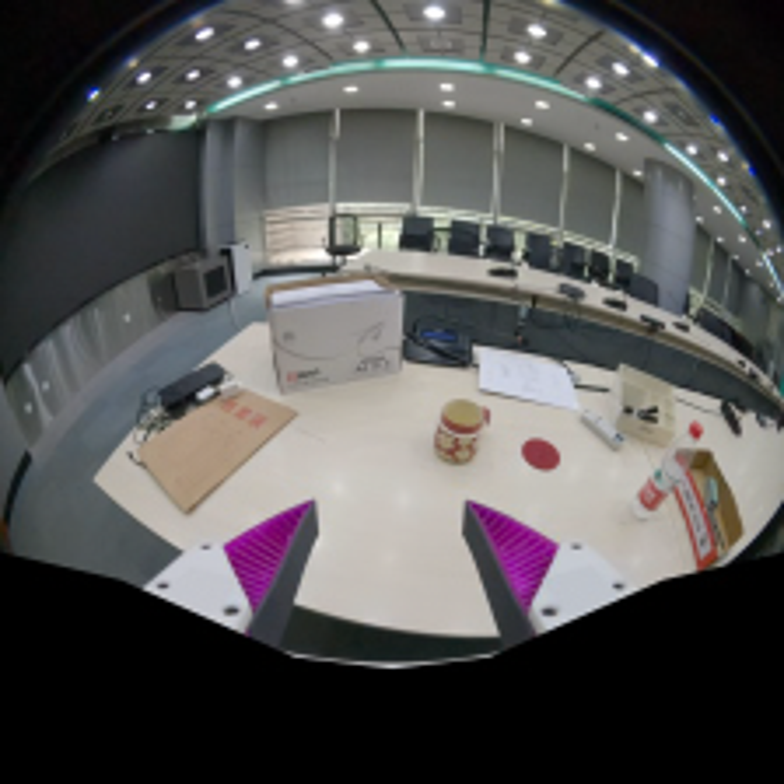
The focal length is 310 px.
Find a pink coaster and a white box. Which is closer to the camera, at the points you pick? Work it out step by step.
Pink coaster: pixel (537, 453), depth ≈ 58.0 cm
White box: pixel (344, 334), depth ≈ 68.4 cm
Depths: 58.0 < 68.4
Answer: pink coaster
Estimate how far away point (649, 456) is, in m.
0.555
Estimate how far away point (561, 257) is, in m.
4.326
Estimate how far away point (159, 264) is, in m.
2.711
